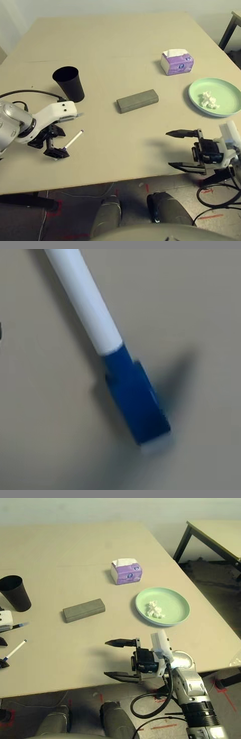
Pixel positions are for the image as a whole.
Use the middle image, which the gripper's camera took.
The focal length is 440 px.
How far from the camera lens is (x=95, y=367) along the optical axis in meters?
0.167

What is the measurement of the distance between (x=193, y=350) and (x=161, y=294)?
1.00 inches

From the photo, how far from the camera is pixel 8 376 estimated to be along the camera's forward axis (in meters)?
0.163

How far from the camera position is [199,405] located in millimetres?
179

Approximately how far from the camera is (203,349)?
0.170 metres

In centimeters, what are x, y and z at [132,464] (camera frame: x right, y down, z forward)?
(0.5, 3.8, 18.4)

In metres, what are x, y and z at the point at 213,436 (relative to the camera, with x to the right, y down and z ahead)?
(0.037, 0.027, 0.185)

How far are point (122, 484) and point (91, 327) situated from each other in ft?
0.233

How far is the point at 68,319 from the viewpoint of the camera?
15.8 cm

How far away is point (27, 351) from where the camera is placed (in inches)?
6.30

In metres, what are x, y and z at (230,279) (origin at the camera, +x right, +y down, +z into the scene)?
(0.040, -0.033, 0.161)

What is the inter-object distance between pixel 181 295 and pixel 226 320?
0.067ft

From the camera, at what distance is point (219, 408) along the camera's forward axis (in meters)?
0.181

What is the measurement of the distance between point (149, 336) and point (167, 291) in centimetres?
1.8

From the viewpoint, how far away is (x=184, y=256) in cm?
15.6

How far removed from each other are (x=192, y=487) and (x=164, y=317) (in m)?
0.075

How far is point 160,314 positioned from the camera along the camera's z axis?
0.533 feet

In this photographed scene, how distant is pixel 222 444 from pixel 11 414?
8.5cm
